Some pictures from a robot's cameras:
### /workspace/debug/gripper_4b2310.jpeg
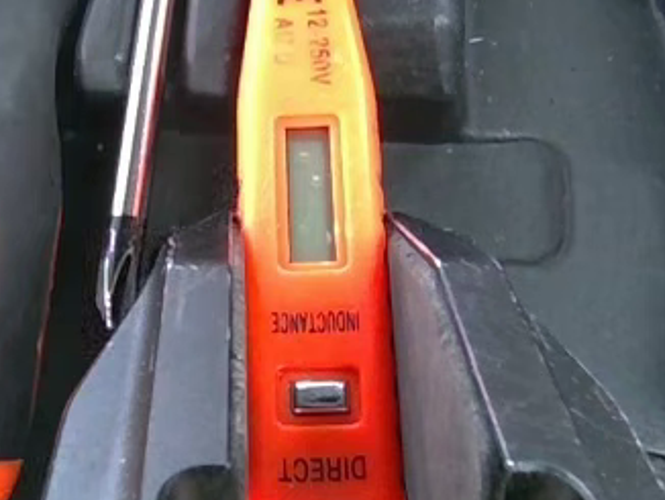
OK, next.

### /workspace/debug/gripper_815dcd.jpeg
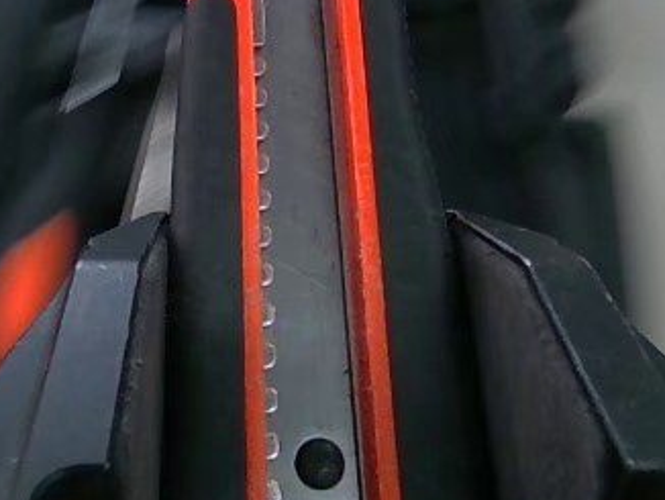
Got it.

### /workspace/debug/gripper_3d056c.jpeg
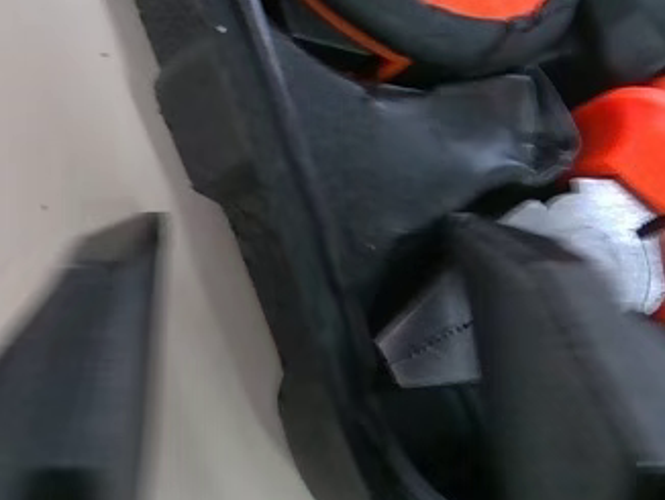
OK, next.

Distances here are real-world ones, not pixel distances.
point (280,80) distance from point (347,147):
1.4 cm.
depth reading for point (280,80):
9.3 cm.
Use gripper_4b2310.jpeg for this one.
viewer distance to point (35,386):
10.2 cm.
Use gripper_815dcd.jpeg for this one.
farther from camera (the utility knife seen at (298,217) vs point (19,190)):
Point (19,190).
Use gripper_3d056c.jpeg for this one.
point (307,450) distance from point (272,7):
5.8 cm.
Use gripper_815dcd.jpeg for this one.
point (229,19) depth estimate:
10.6 cm.
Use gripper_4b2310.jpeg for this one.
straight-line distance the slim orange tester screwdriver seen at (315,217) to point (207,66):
3.3 cm.
